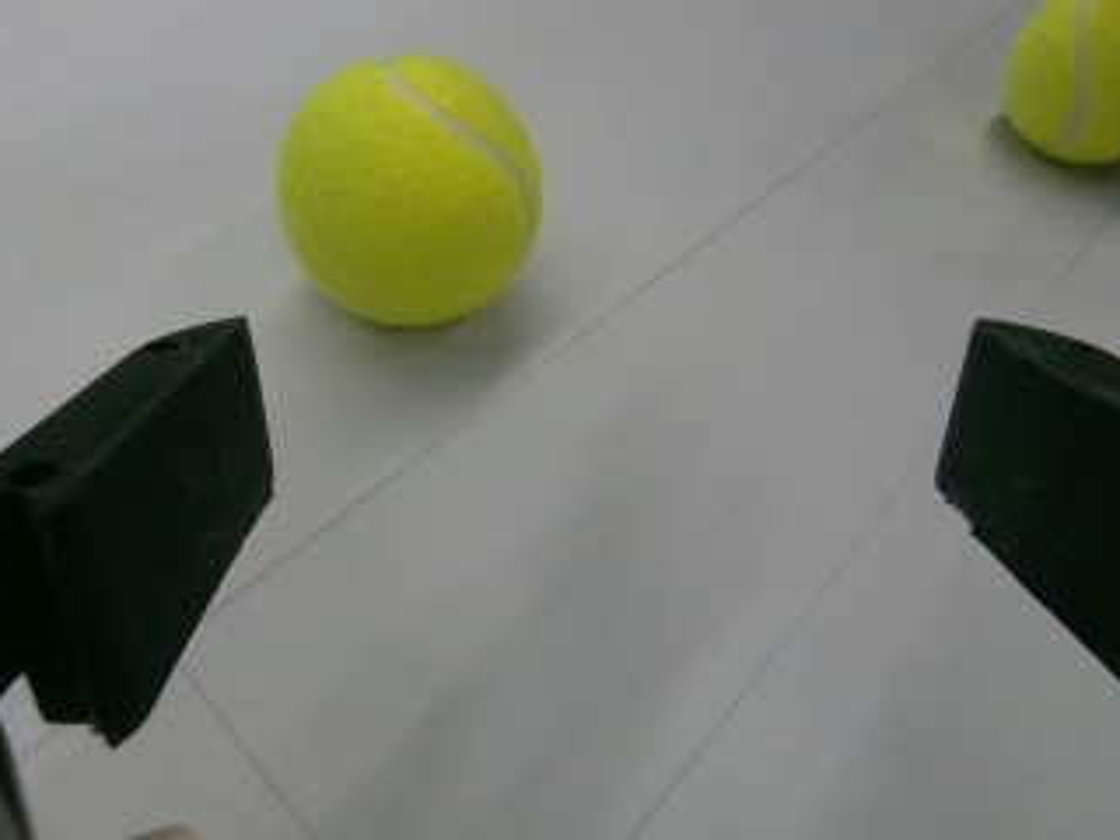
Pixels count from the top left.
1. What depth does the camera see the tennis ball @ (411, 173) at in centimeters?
16.7
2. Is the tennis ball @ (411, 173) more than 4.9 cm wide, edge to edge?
Yes.
